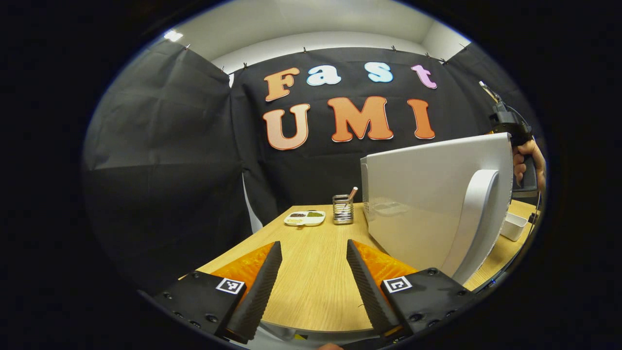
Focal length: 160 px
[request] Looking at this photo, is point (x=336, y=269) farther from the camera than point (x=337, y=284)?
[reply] yes
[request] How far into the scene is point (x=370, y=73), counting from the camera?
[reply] about 771 millimetres
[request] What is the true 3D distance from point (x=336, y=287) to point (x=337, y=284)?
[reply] about 10 millimetres
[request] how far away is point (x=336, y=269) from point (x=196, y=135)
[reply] about 896 millimetres
